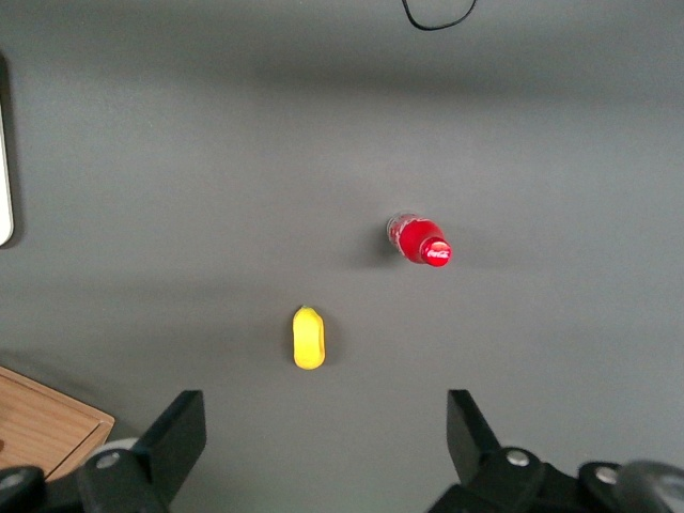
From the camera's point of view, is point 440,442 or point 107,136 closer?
point 107,136

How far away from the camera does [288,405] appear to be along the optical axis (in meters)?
0.641

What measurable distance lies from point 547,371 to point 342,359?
31.7 cm

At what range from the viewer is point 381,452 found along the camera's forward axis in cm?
66.6

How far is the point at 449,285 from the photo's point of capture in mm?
616

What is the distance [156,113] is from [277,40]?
0.184 metres

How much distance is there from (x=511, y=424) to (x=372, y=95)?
54.4 cm

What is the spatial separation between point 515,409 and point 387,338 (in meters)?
0.240

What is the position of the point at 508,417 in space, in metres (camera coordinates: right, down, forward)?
(0.251, 0.258, 0.671)

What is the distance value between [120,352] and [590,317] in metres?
0.694

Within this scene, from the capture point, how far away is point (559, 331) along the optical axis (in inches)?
25.24

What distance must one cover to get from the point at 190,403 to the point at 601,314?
66.8cm

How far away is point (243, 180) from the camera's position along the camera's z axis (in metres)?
0.576

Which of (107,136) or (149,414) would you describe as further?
(149,414)

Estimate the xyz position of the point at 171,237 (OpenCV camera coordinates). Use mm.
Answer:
(-244, -21, 585)

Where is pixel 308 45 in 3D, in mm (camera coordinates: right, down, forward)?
(-52, -268, 548)

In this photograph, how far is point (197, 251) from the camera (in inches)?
23.22

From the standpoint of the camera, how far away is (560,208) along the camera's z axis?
1.986 feet

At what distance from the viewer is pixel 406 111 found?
22.56 inches

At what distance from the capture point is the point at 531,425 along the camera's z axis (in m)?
0.676

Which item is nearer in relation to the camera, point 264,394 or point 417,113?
point 417,113
